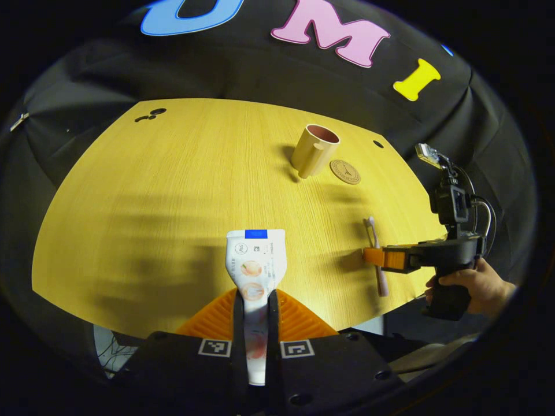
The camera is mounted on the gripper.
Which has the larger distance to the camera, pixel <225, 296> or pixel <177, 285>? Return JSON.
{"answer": "pixel <177, 285>"}

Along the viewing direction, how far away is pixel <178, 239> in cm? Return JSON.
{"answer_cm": 23.6}

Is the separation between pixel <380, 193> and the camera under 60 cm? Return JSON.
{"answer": true}

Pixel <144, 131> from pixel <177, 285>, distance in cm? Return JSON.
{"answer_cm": 42.9}

